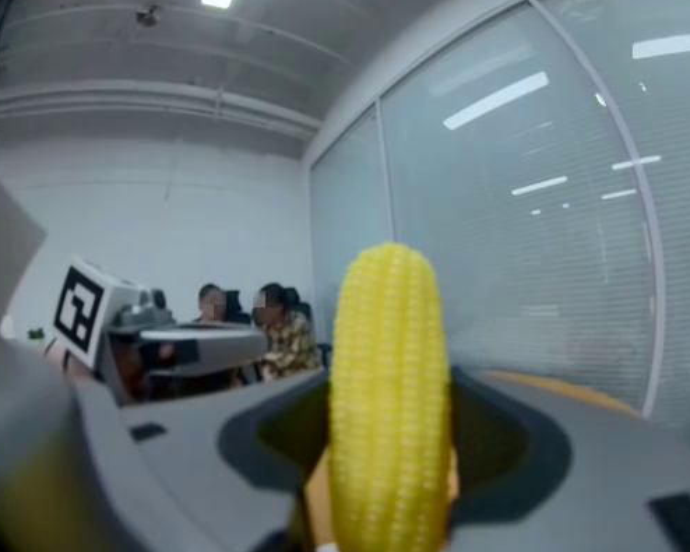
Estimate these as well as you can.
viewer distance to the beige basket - Not in view
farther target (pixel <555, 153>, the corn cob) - Pixel <555, 153>
